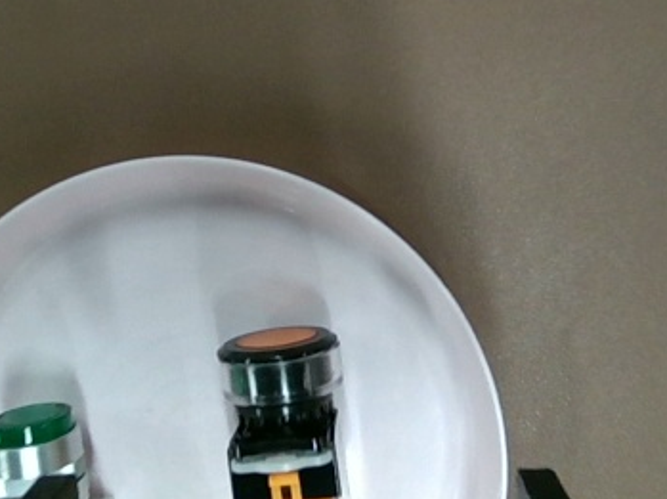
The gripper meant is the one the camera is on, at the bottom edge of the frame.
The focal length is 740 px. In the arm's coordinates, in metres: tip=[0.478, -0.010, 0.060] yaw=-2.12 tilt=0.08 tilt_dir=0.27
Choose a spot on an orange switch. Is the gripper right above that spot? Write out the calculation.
Orange switch: pixel (287, 457)
Spot straight below the gripper: (313, 428)
Gap right in the picture ≈ -0.007 m
Gap up in the picture ≈ -0.008 m
Picture right, in the arm's axes = (cos(yaw), sin(yaw)) = (cos(-2.12), sin(-2.12)) = (-0.522, -0.853)
Picture up, in the arm's axes = (-sin(yaw), cos(yaw)) = (0.853, -0.522)
Move = gap right × picture right + gap up × picture up = -0.007 × (-0.522, -0.853) + (-0.008) × (0.853, -0.522) = (-0.003, 0.010) m
Target = tip + move = (0.478, -0.010) + (-0.003, 0.010) = (0.475, 0.000) m
Distance to move = √((-0.003)² + 0.010²) = 0.010 m
Lined up (within 0.02 m)? 0.010 < 0.02, so yes
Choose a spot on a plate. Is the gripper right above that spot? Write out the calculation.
Plate: pixel (190, 194)
Spot straight below the gripper: (313, 428)
Gap right in the picture ≈ -0.039 m
Gap up in the picture ≈ 0.062 m
Picture right, in the arm's axes = (cos(yaw), sin(yaw)) = (cos(-2.12), sin(-2.12)) = (-0.522, -0.853)
Picture up, in the arm's axes = (-sin(yaw), cos(yaw)) = (0.853, -0.522)
Move = gap right × picture right + gap up × picture up = -0.039 × (-0.522, -0.853) + 0.062 × (0.853, -0.522) = (0.073, 0.001) m
Target = tip + move = (0.478, -0.010) + (0.073, 0.001) = (0.551, -0.009) m
Distance to move = √(0.073² + 0.001²) = 0.073 m
Lined up (within 0.02 m)? 0.073 ≥ 0.02, so no
